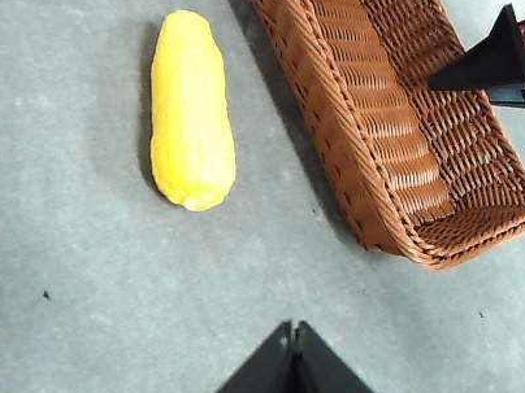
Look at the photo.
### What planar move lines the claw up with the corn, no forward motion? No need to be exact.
left: 6 centimeters / up: 2 centimeters

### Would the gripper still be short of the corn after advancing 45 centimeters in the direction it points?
no

